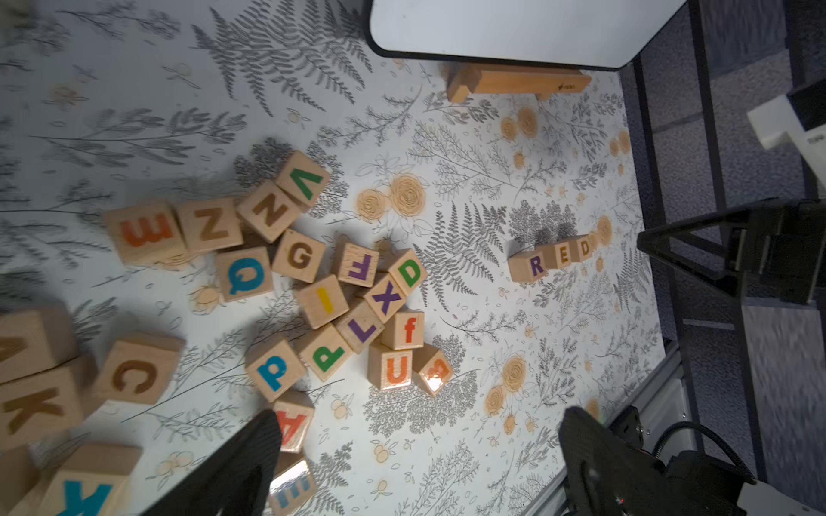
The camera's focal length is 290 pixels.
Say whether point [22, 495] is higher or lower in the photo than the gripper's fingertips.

lower

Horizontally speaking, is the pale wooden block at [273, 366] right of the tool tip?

no

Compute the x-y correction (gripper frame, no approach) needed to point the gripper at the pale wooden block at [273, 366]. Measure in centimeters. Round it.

left 10 cm, down 6 cm

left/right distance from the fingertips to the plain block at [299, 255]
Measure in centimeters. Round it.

left 8 cm

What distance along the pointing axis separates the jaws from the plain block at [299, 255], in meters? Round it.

0.13 m

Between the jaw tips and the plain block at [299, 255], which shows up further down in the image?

the jaw tips

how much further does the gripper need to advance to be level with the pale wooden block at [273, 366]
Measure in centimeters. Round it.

8 cm

